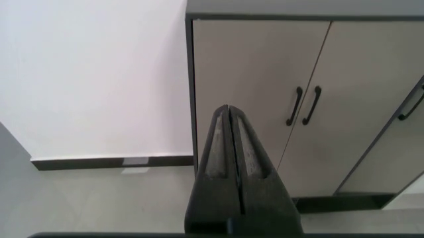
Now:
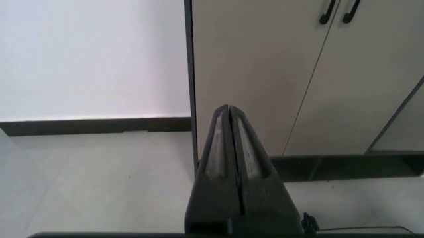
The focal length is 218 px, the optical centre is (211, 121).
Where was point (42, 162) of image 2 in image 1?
[70, 196]
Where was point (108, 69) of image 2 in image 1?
[123, 123]
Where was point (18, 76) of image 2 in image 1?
[49, 128]
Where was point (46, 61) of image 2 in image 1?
[72, 118]
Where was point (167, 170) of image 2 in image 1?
[173, 203]
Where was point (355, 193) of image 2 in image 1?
[328, 224]
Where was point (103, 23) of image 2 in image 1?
[119, 92]
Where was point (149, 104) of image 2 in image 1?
[157, 145]
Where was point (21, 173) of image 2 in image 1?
[54, 206]
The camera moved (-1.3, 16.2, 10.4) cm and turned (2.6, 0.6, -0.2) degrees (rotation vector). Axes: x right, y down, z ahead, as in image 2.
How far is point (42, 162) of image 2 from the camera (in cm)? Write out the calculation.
Match in image 1: (70, 196)
Lens distortion: small
Without the rotation = (70, 196) rotated by (-2.6, -0.6, 0.2) degrees = (64, 207)
Disparity in y = 207 − 162 = 45 px
Pixels from centre = 207 − 121 = 86 px
Depth = (focal length × move down − pixels from centre × move ahead) / disparity = (218 × 16.2 − 86 × 10.4) / 45 = (3531.6 − 894.4) / 45 = 2637.2 / 45 = 58.6 cm
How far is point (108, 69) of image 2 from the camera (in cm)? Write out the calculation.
Match in image 1: (123, 123)
Lens distortion: small
Without the rotation = (123, 123) rotated by (-2.6, -0.6, 0.2) degrees = (120, 133)
Disparity in y = 133 − 69 = 64 px
Pixels from centre = 133 − 121 = 12 px
Depth = (focal length × move down − pixels from centre × move ahead) / disparity = (218 × 16.2 − 12 × 10.4) / 64 = (3531.6 − 124.8) / 64 = 3406.8 / 64 = 53.2 cm
